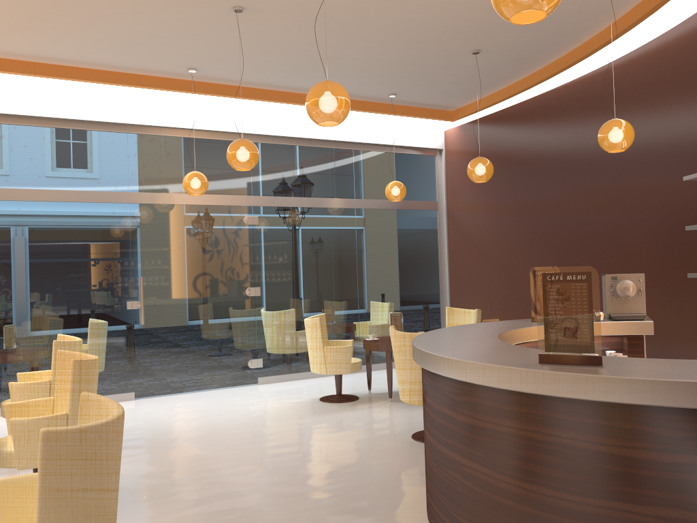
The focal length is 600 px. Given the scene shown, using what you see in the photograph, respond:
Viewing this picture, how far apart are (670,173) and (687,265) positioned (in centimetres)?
93

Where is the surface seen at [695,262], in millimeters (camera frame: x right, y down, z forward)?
(3259, 10, 5673)

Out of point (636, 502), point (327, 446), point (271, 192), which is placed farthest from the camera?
point (271, 192)

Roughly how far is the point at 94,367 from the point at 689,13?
20.0ft

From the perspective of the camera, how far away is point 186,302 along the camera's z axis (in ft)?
26.2

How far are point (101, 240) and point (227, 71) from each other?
260 cm

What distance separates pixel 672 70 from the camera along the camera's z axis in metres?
5.90

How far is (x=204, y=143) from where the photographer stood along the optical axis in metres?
8.17

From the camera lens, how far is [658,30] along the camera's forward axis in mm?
6162

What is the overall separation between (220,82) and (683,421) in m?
6.82

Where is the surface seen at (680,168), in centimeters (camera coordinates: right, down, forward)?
(321, -90, 584)

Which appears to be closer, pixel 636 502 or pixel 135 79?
pixel 636 502

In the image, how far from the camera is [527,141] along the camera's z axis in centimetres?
825

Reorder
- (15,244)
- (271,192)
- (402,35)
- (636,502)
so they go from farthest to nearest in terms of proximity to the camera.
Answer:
(271,192) → (15,244) → (402,35) → (636,502)

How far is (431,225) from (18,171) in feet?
19.5

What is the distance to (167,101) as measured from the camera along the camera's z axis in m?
7.87

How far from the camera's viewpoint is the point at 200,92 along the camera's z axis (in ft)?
25.1

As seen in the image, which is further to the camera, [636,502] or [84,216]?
[84,216]

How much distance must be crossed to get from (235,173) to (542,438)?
6620 mm

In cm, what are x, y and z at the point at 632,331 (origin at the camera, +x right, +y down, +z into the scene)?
(205, 50, 436)

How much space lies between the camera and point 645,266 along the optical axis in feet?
21.0

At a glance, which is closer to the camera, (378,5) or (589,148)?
(378,5)

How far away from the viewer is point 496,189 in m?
8.86
